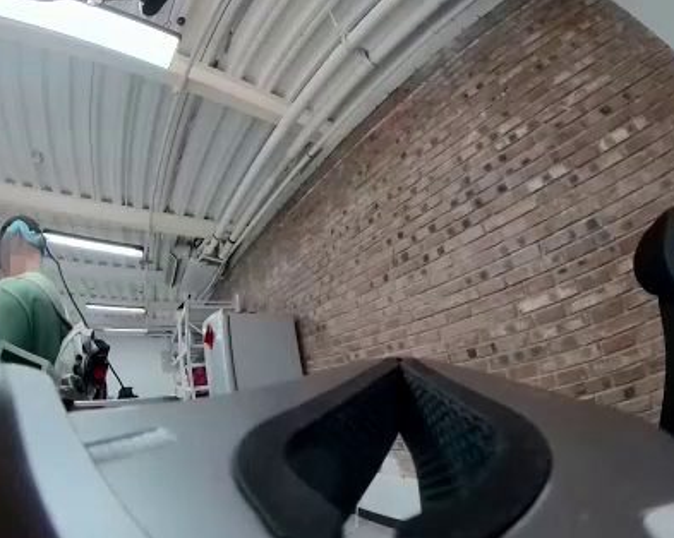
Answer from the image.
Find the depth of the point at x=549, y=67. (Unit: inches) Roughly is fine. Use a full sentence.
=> The camera is separated from the point at x=549, y=67 by 24 in.
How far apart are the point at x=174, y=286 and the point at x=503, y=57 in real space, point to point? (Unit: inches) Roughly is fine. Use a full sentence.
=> The direct distance between the point at x=174, y=286 and the point at x=503, y=57 works out to 199 in.
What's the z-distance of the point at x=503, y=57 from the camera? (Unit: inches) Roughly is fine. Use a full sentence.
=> The distance between the lens and the point at x=503, y=57 is 30 in.
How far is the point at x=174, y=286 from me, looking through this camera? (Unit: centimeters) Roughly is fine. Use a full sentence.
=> The point at x=174, y=286 lies at roughly 423 cm from the camera.
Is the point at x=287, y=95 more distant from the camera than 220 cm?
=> No.
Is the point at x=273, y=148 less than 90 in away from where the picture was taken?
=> Yes.
